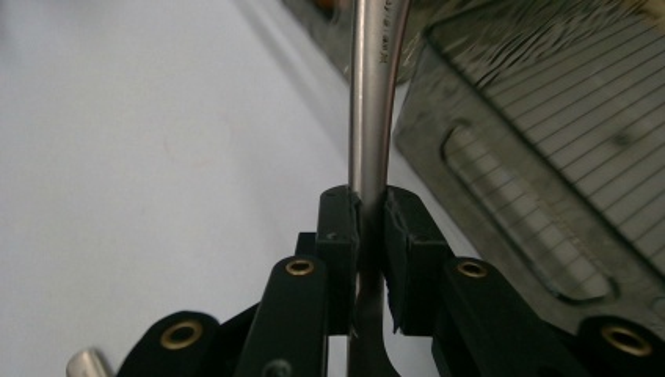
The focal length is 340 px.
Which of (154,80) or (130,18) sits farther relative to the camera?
(130,18)

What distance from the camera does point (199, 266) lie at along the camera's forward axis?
0.167m

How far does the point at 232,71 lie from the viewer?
221mm

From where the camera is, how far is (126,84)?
0.214 m

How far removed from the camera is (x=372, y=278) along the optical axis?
90mm

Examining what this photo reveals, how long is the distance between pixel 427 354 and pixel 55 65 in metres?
0.278

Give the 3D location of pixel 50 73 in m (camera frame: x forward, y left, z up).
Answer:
(0.216, 0.180, 0.074)

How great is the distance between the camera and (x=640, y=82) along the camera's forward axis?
0.234m

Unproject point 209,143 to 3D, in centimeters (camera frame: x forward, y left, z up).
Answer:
(19.7, 7.1, 2.6)

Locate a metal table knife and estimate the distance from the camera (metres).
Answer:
(370, 101), 0.086 metres

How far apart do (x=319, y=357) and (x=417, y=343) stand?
0.124m

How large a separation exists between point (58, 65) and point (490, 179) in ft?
0.899

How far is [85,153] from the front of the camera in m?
0.192

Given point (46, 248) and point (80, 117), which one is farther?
point (80, 117)

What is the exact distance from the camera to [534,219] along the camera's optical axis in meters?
0.185

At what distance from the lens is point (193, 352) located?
0.052 meters

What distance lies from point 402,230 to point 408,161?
0.405 ft

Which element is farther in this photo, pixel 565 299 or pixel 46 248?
pixel 46 248
